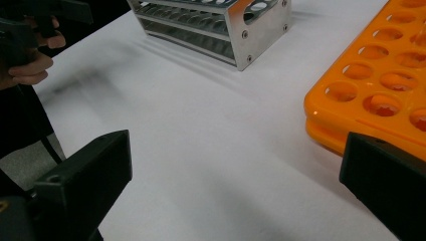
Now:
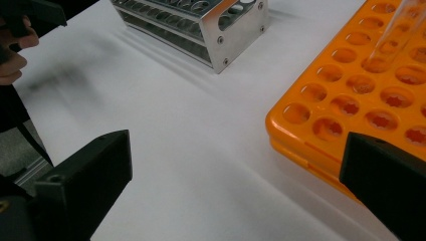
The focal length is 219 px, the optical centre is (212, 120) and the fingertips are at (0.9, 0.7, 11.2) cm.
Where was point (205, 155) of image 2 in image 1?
[231, 149]
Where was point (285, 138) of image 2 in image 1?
[330, 117]
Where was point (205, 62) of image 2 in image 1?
[227, 60]
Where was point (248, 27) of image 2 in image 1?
[272, 24]
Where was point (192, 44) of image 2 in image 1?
[214, 44]
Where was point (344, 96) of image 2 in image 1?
[395, 73]
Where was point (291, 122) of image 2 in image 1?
[336, 100]
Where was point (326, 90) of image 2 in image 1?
[372, 68]
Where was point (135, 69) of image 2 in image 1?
[155, 72]
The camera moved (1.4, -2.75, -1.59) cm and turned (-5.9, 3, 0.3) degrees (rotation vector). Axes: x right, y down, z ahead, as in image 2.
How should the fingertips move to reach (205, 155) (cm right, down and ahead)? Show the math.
Same point in image 1: (231, 149)
Lens distortion: small
Corrected for the turn = (231, 149) rotated by (5.9, -3, -0.3) degrees = (219, 126)
Shift in y = 126 - 155 = -29 px
Pixels from centre = 126 - 120 = 6 px
Depth = (focal length · move down - pixels from centre · move ahead) / shift = (219 · (-2.75) - 6 · (-1.59)) / (-29) = (-602.25 - (-9.54)) / (-29) = -592.71 / (-29) = 20.4 cm
Right of the camera = (x - centre x) · depth / focal length = (205 - 212) · 20.4 / 219 = -0.7 cm
Down from the camera = (y - centre y) · depth / focal length = (155 - 120) · 20.4 / 219 = 3.3 cm
From the fingertips = (right, down, depth) - fingertips = (-0.7, 3.3, 20.4) - (0.9, 0.7, 11.2) = (-1.6, 2.6, 9.2) cm
Would the fingertips close on that exact spot? no
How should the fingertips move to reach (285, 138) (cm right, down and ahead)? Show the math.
Same point in image 1: (330, 117)
Lens distortion: small
Corrected for the turn = (330, 117) rotated by (5.9, -3, -0.3) degrees = (316, 94)
Shift in y = 94 - 138 = -44 px
Pixels from centre = 94 - 120 = -26 px
Depth = (focal length · move down - pixels from centre · move ahead) / shift = (219 · (-2.75) - (-26) · (-1.59)) / (-44) = (-602.25 - 41.34) / (-44) = -643.59 / (-44) = 14.6 cm
Right of the camera = (x - centre x) · depth / focal length = (285 - 212) · 14.6 / 219 = 4.9 cm
Down from the camera = (y - centre y) · depth / focal length = (138 - 120) · 14.6 / 219 = 1.2 cm
From the fingertips = (right, down, depth) - fingertips = (4.9, 1.2, 14.6) - (0.9, 0.7, 11.2) = (4.0, 0.5, 3.4) cm
Would the fingertips close on that exact spot? no
